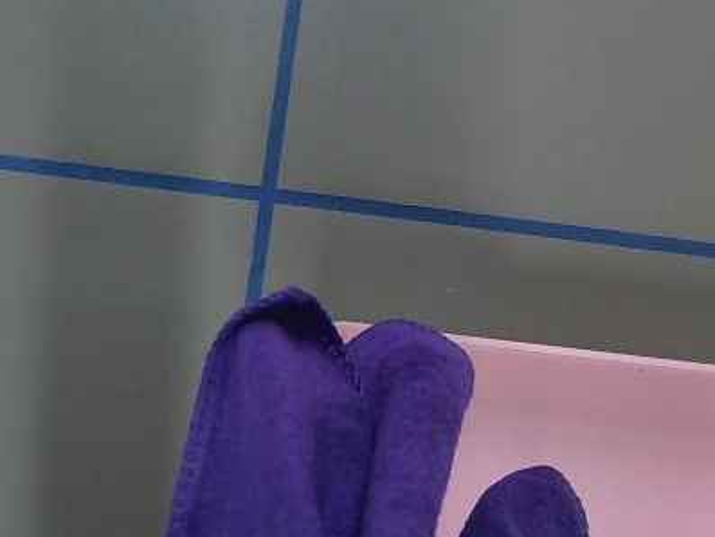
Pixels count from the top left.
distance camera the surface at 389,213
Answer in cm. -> 53.6 cm
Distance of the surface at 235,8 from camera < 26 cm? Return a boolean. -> false
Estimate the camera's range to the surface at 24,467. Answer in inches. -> 20.4 in
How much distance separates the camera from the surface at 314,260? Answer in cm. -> 53.2 cm
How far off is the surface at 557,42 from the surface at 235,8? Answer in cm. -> 21.1 cm
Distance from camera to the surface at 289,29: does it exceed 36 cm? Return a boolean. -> true
